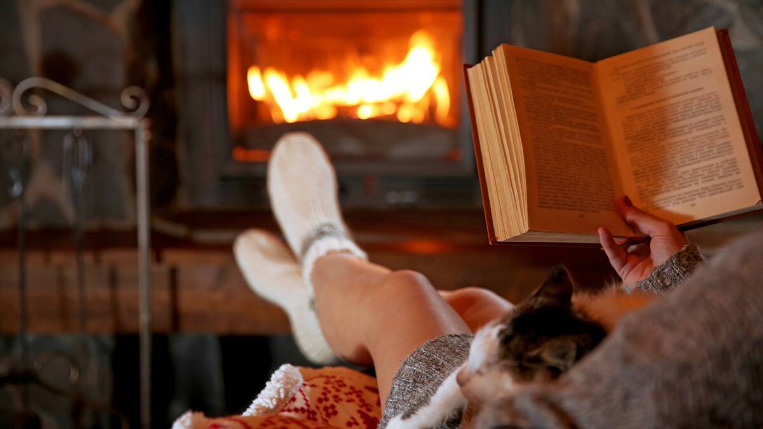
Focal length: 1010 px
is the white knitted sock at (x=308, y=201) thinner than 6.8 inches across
yes

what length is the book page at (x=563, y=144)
7 inches

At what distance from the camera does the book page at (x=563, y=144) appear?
35 inches

